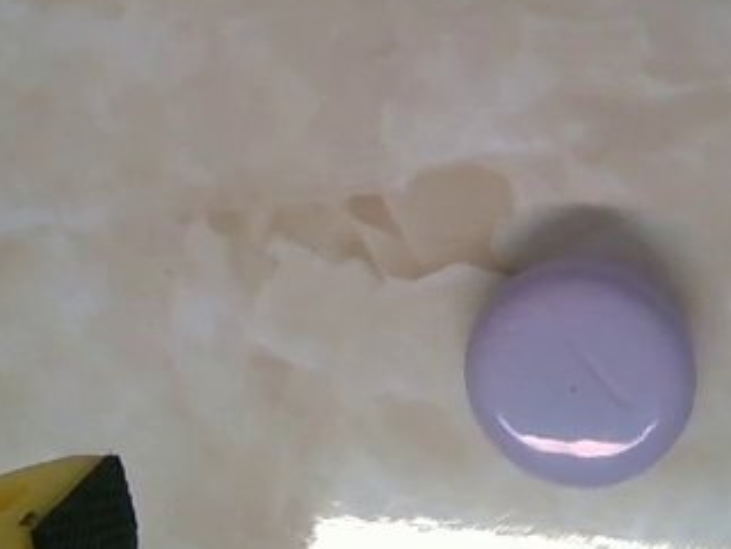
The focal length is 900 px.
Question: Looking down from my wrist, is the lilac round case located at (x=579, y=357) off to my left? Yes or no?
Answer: No.

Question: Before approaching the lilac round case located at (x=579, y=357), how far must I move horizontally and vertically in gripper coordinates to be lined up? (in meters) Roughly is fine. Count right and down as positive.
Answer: 0.03, 0.05

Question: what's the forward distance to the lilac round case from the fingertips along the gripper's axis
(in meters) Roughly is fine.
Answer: 0.08

